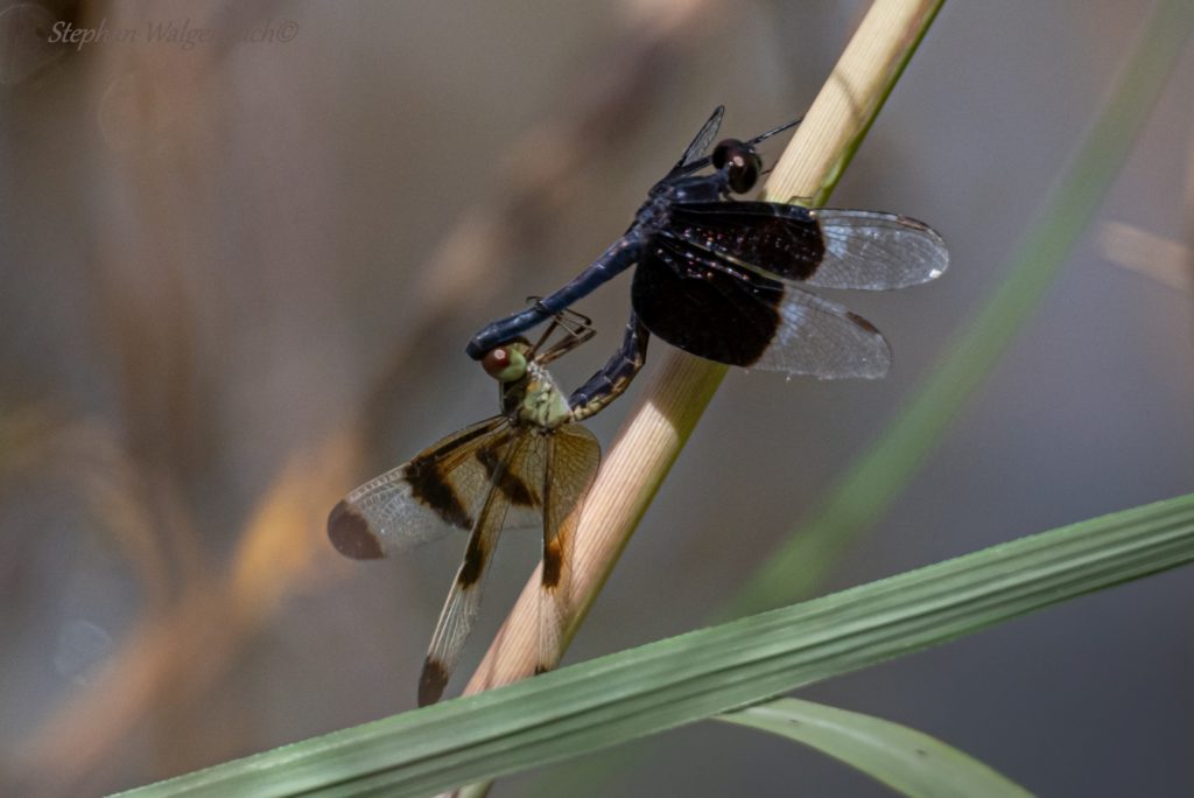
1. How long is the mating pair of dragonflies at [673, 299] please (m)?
0.052 meters
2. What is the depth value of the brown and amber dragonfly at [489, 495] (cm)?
10.8 centimeters
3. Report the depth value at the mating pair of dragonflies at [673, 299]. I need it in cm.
9.9 centimeters
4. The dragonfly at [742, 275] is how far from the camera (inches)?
3.9 inches
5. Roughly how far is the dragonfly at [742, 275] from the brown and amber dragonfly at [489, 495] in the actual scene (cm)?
3.0 centimeters
